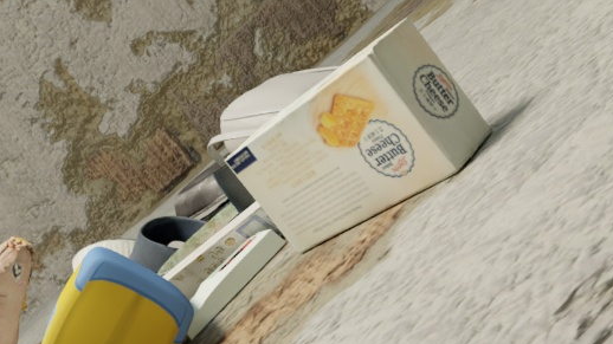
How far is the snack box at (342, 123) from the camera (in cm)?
83.5
